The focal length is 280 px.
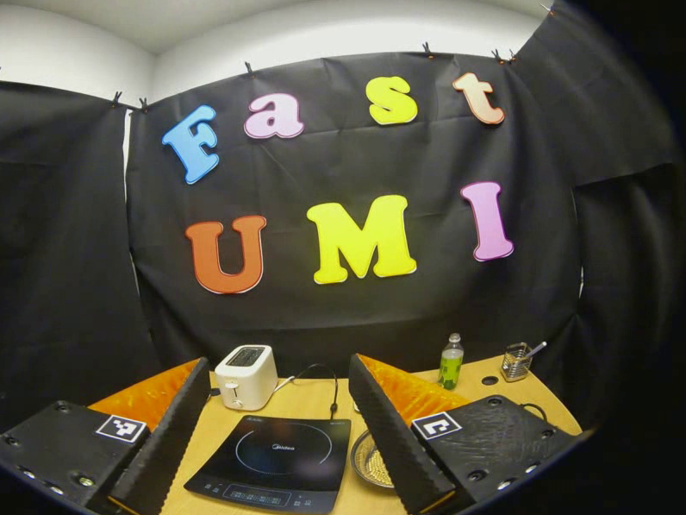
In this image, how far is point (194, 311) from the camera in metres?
0.929

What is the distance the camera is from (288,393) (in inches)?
29.95

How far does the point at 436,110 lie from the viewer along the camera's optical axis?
889 millimetres

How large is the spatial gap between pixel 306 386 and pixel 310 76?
1312 millimetres

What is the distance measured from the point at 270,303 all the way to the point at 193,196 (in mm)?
561

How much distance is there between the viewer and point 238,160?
3.028 ft

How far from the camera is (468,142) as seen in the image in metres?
0.878

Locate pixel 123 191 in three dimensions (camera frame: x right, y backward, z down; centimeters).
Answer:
(-93.8, -88.6, -32.5)

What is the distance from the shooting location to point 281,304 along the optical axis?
93.6 cm

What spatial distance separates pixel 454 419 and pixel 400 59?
4.273 feet

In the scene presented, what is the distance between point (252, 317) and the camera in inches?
36.85

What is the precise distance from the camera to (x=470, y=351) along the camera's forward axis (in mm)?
917

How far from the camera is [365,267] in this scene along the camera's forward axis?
92.9cm

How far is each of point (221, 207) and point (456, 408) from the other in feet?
3.348

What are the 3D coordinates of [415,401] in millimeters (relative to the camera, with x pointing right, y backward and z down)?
(36, -104, 71)

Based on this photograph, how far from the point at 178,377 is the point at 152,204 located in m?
1.130

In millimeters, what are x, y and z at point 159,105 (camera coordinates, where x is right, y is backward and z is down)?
(-834, -905, -831)

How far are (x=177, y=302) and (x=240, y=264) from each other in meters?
0.328
